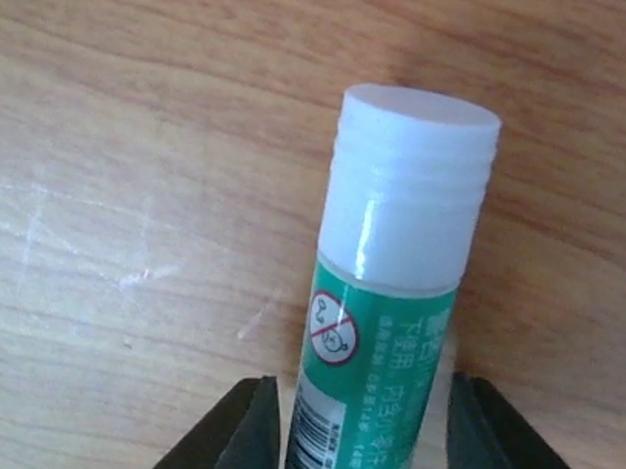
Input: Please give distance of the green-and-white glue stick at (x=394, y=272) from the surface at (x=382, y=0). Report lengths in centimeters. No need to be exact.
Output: approx. 4 centimeters
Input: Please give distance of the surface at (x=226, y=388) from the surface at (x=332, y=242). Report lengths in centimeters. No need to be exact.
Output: approx. 5 centimeters
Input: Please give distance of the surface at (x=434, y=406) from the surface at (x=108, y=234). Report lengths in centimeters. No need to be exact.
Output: approx. 6 centimeters
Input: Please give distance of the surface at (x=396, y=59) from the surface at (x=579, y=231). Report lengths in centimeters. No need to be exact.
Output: approx. 4 centimeters
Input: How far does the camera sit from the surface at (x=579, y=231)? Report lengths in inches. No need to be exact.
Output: approx. 3 inches
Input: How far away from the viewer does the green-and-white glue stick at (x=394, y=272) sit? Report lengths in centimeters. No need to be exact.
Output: approx. 7 centimeters
